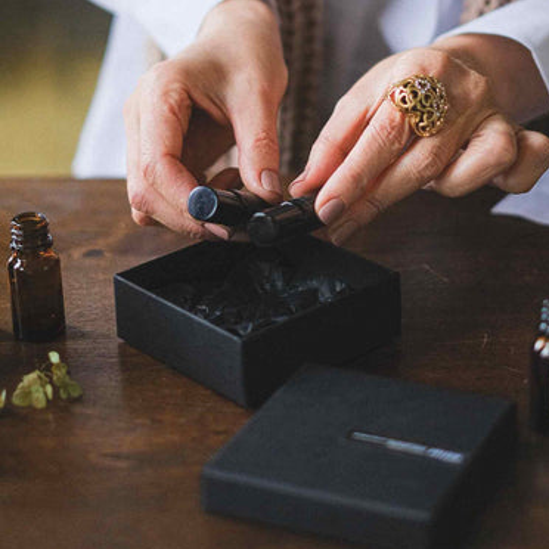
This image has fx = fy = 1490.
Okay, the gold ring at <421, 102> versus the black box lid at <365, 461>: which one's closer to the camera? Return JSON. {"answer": "black box lid"}
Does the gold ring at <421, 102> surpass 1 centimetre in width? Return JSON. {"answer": true}
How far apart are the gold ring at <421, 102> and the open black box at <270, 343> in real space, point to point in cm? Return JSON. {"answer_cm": 15.3}
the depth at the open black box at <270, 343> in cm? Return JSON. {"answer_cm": 62.2}
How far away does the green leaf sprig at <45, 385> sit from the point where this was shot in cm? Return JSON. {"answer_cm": 64.6}
